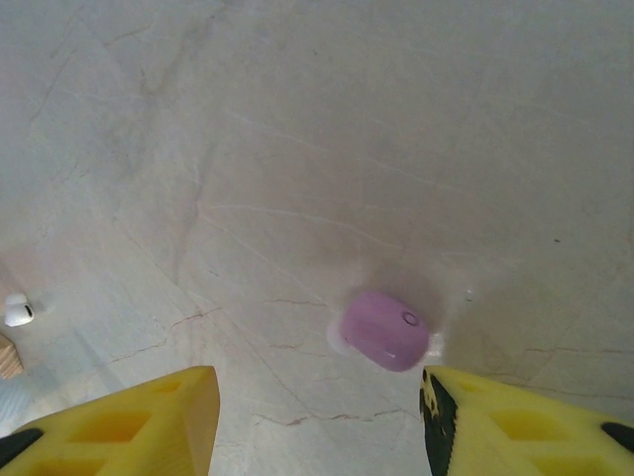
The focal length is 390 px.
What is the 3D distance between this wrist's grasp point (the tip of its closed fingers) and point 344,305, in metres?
0.03

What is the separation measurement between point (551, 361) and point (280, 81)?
0.09m

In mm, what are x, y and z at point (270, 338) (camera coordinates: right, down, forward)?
(-14, 34, 133)

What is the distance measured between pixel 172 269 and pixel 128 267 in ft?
0.11

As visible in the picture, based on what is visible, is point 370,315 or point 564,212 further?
point 370,315

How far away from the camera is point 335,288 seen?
0.361ft

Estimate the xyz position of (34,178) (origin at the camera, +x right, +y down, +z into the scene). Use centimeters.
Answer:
(-14.4, -3.2, 20.0)

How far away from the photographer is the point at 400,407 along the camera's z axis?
11.0 centimetres

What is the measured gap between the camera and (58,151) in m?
0.18

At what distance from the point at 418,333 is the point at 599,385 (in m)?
0.04

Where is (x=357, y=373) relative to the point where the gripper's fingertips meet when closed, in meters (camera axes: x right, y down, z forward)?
(0.012, 0.005, 0.023)

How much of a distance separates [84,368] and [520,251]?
0.875 ft

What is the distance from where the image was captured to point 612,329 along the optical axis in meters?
0.07

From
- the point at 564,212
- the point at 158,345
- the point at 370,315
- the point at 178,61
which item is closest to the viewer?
the point at 564,212

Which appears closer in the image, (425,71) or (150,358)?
(425,71)

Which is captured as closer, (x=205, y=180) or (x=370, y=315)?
(x=370, y=315)

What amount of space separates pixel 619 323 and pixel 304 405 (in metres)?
0.10

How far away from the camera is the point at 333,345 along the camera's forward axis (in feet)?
0.39

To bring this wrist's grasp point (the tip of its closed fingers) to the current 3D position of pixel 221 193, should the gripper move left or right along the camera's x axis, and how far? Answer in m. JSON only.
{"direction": "left", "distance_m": 0.030}

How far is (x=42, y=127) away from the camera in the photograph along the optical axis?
178mm

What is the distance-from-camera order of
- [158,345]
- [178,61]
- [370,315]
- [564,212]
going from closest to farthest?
[564,212]
[370,315]
[178,61]
[158,345]

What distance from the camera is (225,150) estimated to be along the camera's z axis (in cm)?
11.7

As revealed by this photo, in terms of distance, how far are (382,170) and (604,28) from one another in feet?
0.15

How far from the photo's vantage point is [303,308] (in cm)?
12.0

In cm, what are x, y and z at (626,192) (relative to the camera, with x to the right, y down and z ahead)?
(5.4, -0.8, 6.7)

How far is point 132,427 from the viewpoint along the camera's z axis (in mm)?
71

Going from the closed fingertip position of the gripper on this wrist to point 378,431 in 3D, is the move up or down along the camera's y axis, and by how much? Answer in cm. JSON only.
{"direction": "down", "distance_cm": 2.4}
